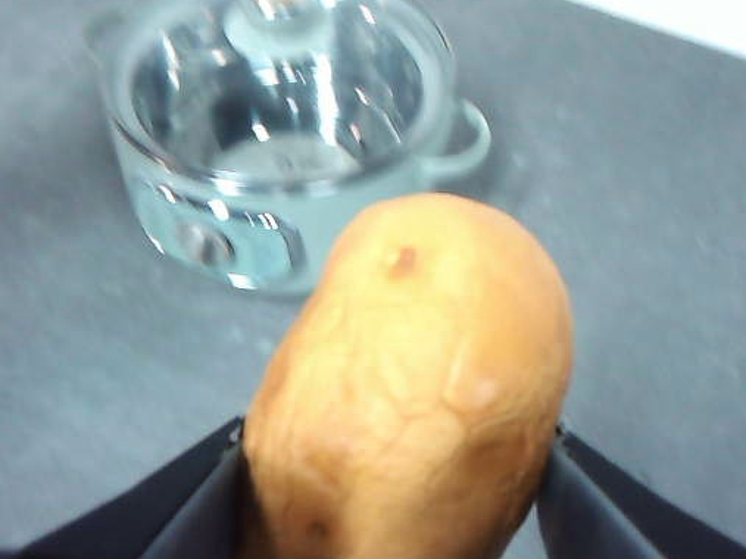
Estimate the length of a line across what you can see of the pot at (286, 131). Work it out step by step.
Physical span ≈ 25.1 cm
Edges: (128, 190), (445, 38)
Span in pixels = √((445 − 128)² + (190 − 38)²) = 352 px
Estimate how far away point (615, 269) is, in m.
0.57
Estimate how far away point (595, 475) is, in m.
0.11
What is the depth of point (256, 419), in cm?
11.0
